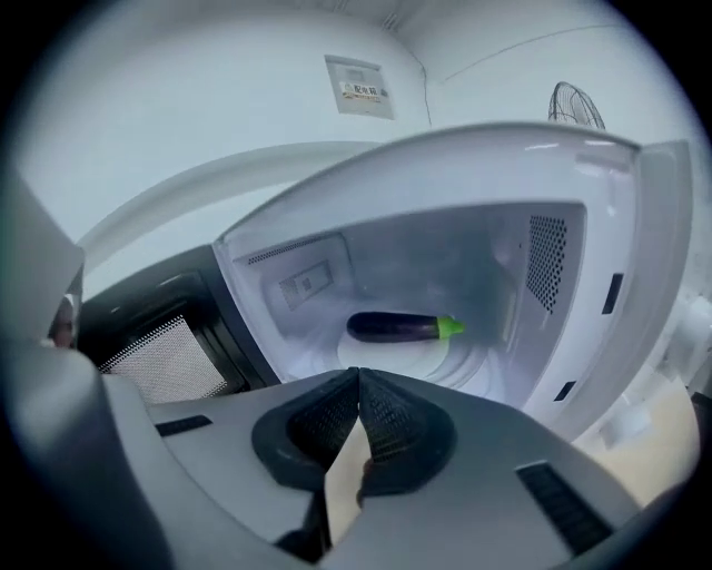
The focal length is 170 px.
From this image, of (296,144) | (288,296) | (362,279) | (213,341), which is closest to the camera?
(213,341)

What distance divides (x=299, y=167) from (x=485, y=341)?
3.756 ft

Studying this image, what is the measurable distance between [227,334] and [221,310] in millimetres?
32

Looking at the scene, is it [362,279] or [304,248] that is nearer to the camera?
[304,248]

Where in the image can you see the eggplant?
[403, 324]

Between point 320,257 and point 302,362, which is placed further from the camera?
point 320,257

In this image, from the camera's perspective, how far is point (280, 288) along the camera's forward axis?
24.7 centimetres

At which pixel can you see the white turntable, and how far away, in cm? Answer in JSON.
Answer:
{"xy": [437, 354], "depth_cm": 20.8}

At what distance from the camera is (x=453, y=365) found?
0.614ft

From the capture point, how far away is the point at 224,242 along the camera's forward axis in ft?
0.508

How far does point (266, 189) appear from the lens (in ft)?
2.620

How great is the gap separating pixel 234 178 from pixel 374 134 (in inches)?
34.42

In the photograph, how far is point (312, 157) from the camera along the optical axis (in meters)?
0.853

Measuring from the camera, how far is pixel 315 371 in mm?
232

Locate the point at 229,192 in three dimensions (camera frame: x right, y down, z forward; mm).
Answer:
(-706, -512, 710)

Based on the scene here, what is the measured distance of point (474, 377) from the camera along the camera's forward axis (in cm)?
16.1

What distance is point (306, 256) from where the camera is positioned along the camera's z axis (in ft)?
0.979

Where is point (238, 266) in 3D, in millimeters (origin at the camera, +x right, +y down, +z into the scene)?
(-142, -23, 172)

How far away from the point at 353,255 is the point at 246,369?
0.312 meters
